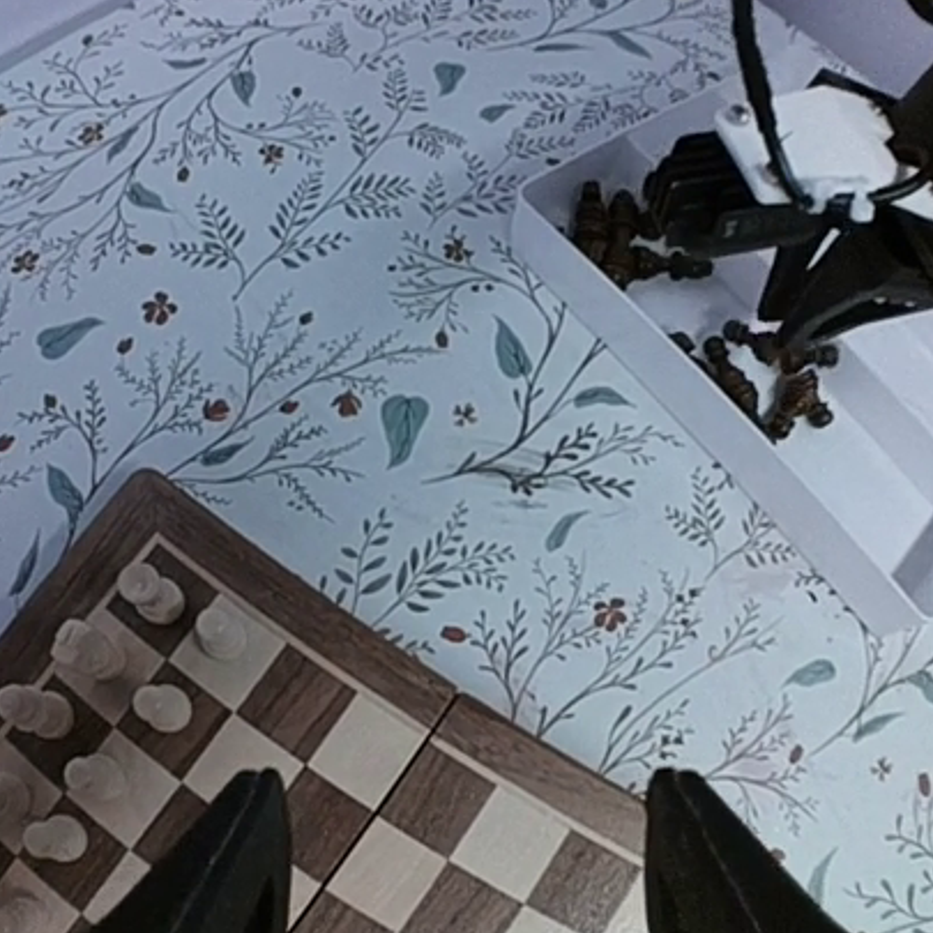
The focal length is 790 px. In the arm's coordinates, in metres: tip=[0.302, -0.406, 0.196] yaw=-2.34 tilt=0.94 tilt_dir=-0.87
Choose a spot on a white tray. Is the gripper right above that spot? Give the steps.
White tray: at (890, 496)
Spot straight below the gripper: (401, 799)
Error right in the picture ≈ 0.228 m
Error up in the picture ≈ 0.124 m
Picture right, in the arm's axes = (cos(yaw), sin(yaw)) = (cos(-2.34), sin(-2.34)) = (-0.696, -0.718)
Picture up, in the arm's axes = (-sin(yaw), cos(yaw)) = (0.718, -0.696)
Move = error right × picture right + error up × picture up = 0.228 × (-0.696, -0.718) + 0.124 × (0.718, -0.696) = (-0.070, -0.250) m
Goal = tip + move = (0.302, -0.406) + (-0.070, -0.250) = (0.232, -0.656) m
Length of the move = √((-0.070)² + (-0.250)²) = 0.260 m
Lined up (within 0.02 m)? 0.260 ≥ 0.02, so no
